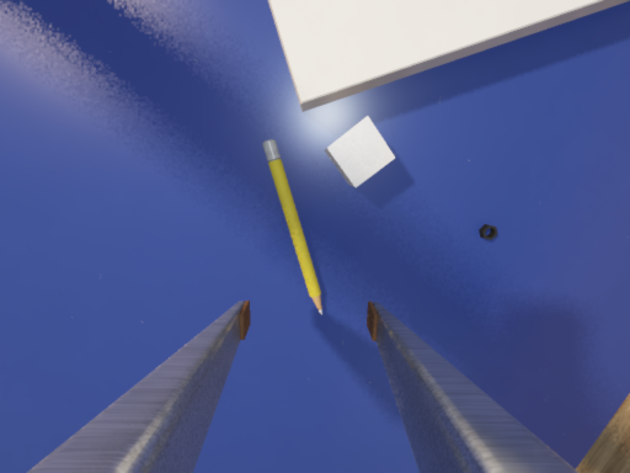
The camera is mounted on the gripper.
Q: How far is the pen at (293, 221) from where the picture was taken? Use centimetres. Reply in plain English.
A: Somewhere near 18.7 centimeters.
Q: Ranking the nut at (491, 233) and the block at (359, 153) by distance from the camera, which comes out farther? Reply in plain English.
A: The nut sits farther back.
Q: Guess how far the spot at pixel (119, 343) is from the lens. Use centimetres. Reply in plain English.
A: That's 21.6 centimeters.
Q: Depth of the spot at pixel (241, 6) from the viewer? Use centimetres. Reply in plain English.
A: Roughly 16.4 centimeters.
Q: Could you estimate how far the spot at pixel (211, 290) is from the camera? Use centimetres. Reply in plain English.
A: I'd estimate 20.7 centimeters.
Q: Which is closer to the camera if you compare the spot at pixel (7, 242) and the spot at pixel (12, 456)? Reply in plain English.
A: The spot at pixel (7, 242) is closer to the camera.
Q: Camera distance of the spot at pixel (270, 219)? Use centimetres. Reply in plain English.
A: Around 19.5 centimeters.
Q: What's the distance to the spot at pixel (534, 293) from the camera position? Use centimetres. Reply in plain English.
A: Depth: 21.5 centimeters.
